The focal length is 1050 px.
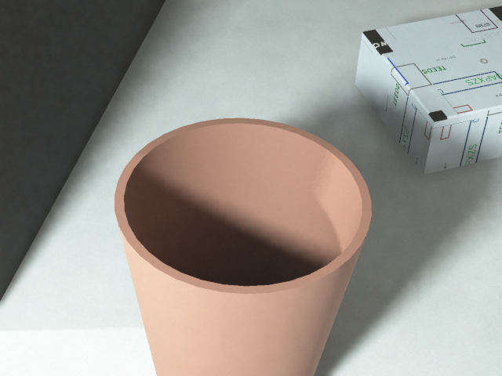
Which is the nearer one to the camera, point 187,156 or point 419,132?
point 187,156

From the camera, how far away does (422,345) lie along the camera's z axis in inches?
15.88

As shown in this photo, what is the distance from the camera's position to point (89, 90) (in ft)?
1.550

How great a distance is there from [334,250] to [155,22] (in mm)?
244

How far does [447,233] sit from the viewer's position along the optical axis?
45.0 centimetres

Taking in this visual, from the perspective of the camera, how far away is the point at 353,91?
0.522 meters

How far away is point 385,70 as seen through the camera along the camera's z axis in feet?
1.608

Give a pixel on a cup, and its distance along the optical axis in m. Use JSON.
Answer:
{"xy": [240, 235], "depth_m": 0.385}

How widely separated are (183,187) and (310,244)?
49 millimetres

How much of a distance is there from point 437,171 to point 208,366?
186 millimetres

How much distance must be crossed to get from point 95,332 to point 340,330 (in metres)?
0.094

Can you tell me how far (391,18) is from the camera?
1.881 feet

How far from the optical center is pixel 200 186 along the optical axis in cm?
36.9

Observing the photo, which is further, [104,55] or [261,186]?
[104,55]

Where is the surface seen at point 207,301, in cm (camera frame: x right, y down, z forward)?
(-1.3, 3.3, 30.7)

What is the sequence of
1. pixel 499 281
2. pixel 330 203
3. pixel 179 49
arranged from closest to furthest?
pixel 330 203, pixel 499 281, pixel 179 49

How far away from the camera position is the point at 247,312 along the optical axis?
308 millimetres

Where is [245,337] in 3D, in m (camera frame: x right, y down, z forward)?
(-0.002, 0.046, 0.319)
